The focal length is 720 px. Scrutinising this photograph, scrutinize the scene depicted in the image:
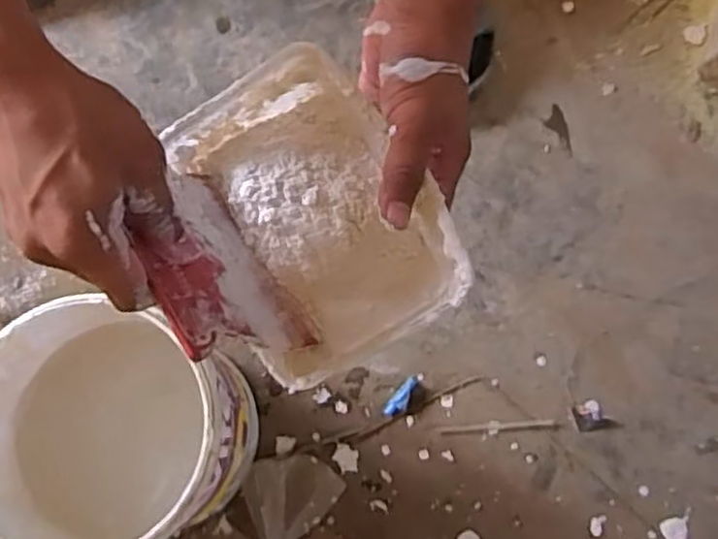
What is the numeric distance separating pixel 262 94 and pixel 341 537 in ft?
1.336

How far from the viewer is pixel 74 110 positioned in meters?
0.317

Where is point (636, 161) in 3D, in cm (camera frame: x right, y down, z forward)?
(27.4, -10.7, 71.5)

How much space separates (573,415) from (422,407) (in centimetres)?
13.9

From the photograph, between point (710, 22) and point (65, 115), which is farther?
point (710, 22)

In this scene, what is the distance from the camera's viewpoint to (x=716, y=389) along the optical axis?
0.665 m

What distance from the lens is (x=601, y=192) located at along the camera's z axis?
71.7 centimetres

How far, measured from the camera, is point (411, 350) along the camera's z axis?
2.247ft

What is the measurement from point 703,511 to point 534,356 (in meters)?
0.199

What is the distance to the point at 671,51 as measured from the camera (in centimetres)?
74.3

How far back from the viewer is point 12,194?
323mm

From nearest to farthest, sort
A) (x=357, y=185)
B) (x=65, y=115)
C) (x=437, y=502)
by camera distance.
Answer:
1. (x=65, y=115)
2. (x=357, y=185)
3. (x=437, y=502)

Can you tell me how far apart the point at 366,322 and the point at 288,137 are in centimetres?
12.1

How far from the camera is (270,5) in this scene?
76.4cm

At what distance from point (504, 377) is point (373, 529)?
182mm

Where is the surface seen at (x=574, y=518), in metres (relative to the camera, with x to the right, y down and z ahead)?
(0.193, 0.223, 0.646)

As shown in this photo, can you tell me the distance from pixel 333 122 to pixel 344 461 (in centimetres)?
34.3

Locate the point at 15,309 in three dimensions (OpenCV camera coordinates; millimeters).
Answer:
(-330, 39, 692)

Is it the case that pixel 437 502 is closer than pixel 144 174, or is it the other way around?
pixel 144 174

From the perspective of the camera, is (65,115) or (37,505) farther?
(37,505)

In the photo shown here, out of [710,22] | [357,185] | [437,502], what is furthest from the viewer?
[710,22]

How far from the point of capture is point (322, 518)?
632 millimetres

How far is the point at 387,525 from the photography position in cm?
64.3
